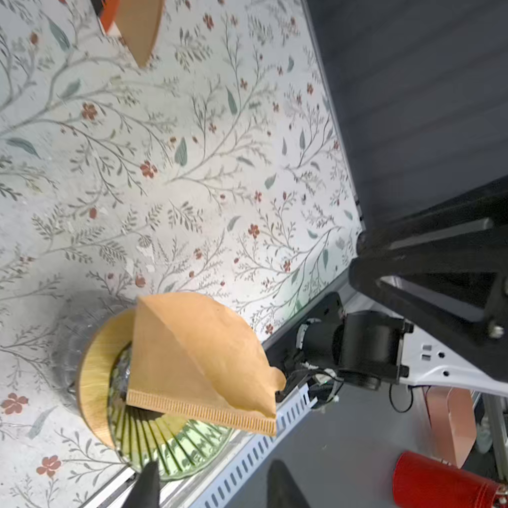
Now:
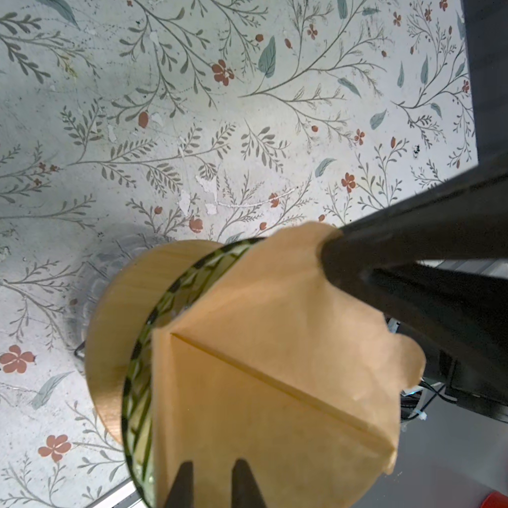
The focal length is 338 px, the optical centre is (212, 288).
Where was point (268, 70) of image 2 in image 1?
[182, 161]
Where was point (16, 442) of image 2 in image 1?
[19, 466]
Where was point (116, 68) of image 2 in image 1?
[69, 180]
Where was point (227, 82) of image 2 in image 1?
[152, 175]
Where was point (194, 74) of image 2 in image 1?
[127, 174]
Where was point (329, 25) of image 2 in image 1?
[224, 121]
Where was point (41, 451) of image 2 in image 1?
[39, 470]
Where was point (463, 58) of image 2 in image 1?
[331, 125]
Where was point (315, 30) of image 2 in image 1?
[214, 126]
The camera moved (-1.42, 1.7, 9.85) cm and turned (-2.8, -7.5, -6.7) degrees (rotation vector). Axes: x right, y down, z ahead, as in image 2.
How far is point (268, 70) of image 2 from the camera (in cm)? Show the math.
Match in image 1: (182, 161)
Lens distortion: small, but non-square pixels can throw off triangulation
Depth ≈ 29.1 cm
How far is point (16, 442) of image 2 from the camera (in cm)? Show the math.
Match in image 1: (19, 466)
Lens distortion: small, but non-square pixels can throw off triangulation
Depth ≈ 22.1 cm
